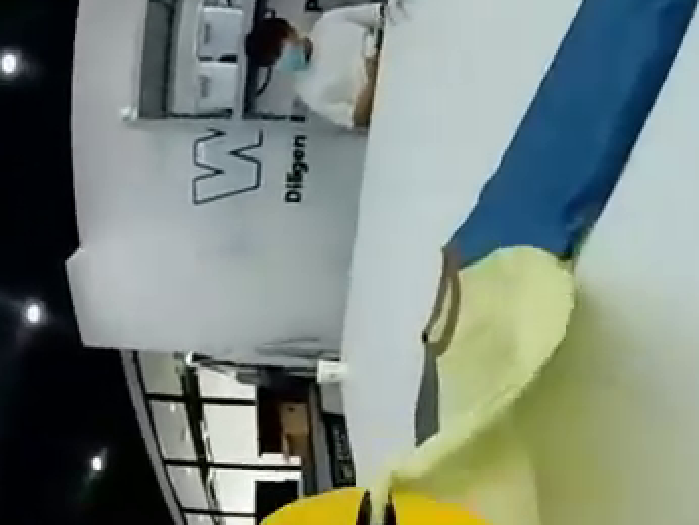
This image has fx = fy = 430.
### Which lies at the greater depth: the point at (x=318, y=162) or the point at (x=146, y=39)?
A. the point at (x=146, y=39)
B. the point at (x=318, y=162)
B. the point at (x=318, y=162)

### Based on this photo, what's the distance between the point at (x=283, y=120) and the point at (x=259, y=81)?
A. 1.0 feet
B. 0.6 feet
A. 1.0 feet

### Depth to the point at (x=207, y=299), please.
A. 9.7 feet
B. 1.2 feet
C. 4.9 feet
D. 2.4 feet
A. 9.7 feet

